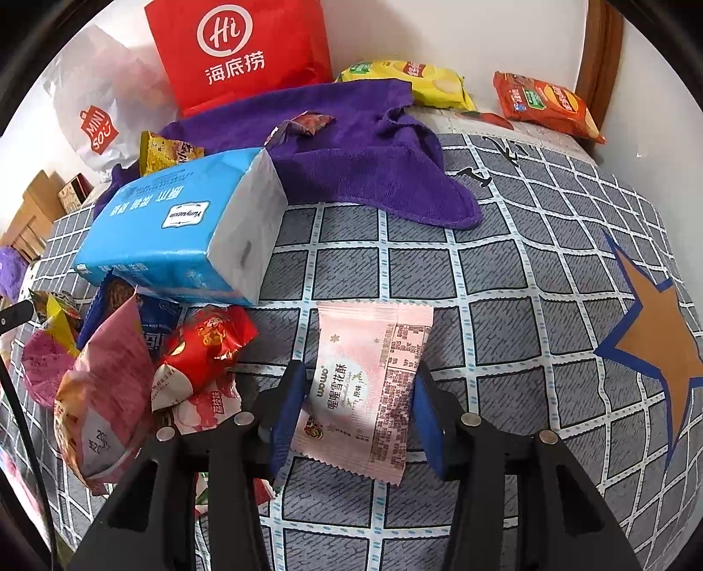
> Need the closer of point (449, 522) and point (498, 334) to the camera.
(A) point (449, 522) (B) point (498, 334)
A
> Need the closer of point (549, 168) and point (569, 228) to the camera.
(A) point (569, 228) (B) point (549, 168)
A
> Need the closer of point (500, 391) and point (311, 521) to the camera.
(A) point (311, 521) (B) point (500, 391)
A
